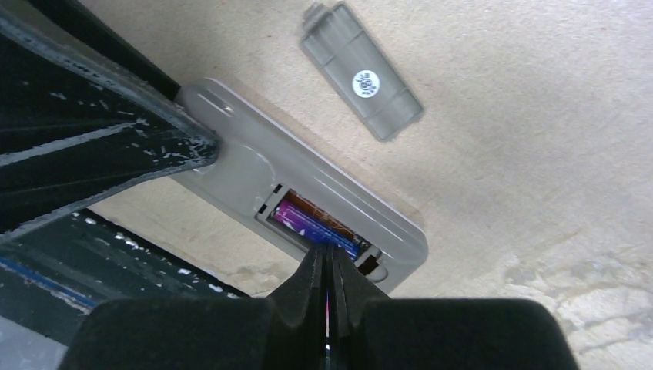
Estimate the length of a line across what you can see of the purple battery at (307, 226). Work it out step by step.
Real span: about 4.3 cm
Edge pixels: (276, 207), (355, 257)
Apparent span = sqrt((355 - 276)^2 + (257 - 207)^2) = 93 px
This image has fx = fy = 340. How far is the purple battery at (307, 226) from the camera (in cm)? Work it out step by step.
Depth = focal length * real span / apparent span = 340 * 4.3 / 93 = 15.7 cm
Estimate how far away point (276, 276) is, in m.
0.192
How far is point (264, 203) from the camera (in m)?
0.147
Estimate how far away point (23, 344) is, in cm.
23.1
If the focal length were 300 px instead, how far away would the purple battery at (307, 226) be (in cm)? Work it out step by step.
Depth = focal length * real span / apparent span = 300 * 4.3 / 93 = 13.9 cm
